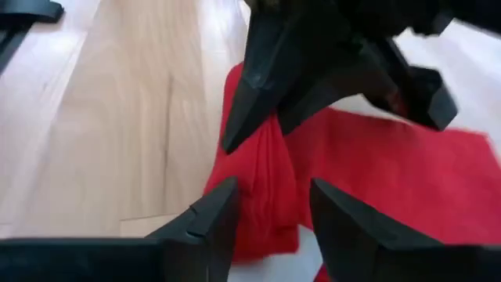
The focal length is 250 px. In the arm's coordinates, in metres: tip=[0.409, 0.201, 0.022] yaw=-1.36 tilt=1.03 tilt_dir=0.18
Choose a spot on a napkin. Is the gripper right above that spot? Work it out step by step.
Napkin: at (266, 192)
Going straight down, the gripper lands at: (273, 191)
Offset right in the picture ≈ -0.003 m
Offset up in the picture ≈ 0.000 m
Picture right, in the arm's axes = (cos(yaw), sin(yaw)) = (cos(-1.36), sin(-1.36)) = (0.209, -0.978)
Picture up, in the arm's axes = (-sin(yaw), cos(yaw)) = (0.978, 0.209)
Move = offset right × picture right + offset up × picture up = -0.003 × (0.209, -0.978) + 0.000 × (0.978, 0.209) = (-0.001, 0.003) m
New position = tip + move = (0.409, 0.201) + (-0.001, 0.003) = (0.408, 0.204) m
Distance to move = √((-0.001)² + 0.003²) = 0.003 m
Lined up (within 0.02 m)? 0.003 < 0.02, so yes
